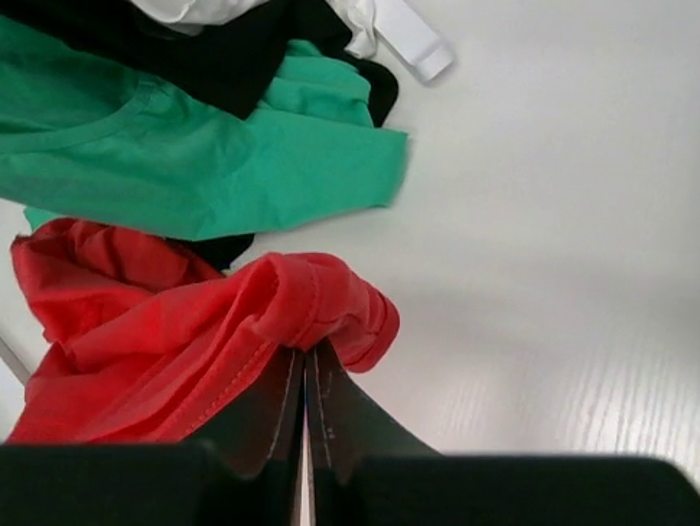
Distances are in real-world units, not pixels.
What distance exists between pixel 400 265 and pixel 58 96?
0.835 feet

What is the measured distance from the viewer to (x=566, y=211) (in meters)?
0.396

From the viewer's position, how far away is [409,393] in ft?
1.329

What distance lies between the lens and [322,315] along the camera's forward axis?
13.1 centimetres

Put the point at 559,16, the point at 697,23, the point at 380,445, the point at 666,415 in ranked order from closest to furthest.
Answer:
the point at 380,445, the point at 666,415, the point at 697,23, the point at 559,16

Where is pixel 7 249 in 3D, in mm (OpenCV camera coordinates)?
(-365, -15, 573)

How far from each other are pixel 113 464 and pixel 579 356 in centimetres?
38.2

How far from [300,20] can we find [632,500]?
45.5 cm

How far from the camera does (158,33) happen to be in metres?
0.349

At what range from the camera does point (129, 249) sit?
38.7 cm

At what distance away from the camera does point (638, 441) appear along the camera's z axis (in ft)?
1.159

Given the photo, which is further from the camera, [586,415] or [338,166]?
[338,166]

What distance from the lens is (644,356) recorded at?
0.362 m

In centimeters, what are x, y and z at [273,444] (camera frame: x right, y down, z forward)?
(-1.1, 2.5, 7.7)

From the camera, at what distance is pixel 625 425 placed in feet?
1.172

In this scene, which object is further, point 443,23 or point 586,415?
point 443,23

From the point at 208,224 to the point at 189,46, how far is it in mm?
120

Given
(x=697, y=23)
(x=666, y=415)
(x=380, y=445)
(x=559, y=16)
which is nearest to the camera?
(x=380, y=445)

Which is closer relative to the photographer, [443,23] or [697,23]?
[697,23]

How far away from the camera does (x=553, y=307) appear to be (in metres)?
0.386

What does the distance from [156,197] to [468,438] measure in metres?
0.264

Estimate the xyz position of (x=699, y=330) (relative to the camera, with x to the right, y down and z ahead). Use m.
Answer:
(0.212, 0.041, 0.356)

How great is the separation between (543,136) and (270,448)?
1.258 feet
